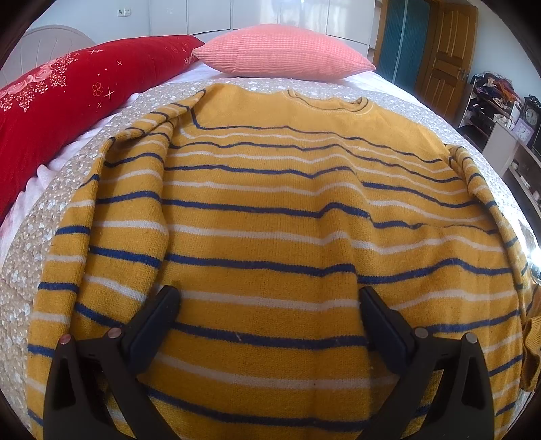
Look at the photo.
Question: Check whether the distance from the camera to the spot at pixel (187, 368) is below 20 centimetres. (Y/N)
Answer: Y.

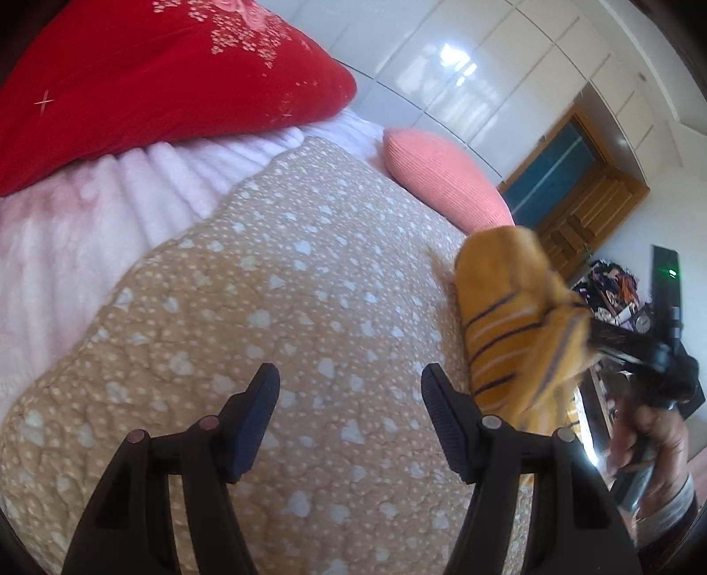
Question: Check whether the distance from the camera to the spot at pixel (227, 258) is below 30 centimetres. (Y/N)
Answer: Y.

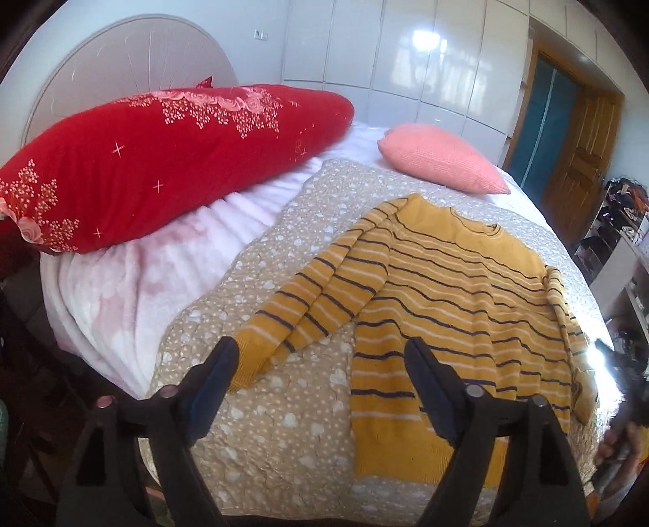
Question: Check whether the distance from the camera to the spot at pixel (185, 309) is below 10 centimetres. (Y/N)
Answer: N.

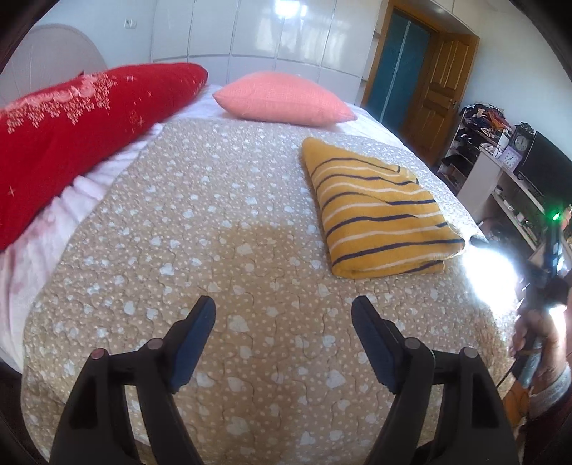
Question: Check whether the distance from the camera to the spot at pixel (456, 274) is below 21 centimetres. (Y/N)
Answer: N.

